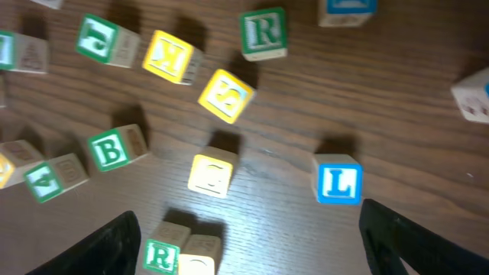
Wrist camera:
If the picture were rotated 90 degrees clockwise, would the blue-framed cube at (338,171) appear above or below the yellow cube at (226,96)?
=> below
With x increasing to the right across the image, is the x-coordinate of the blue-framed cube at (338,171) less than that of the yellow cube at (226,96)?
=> no
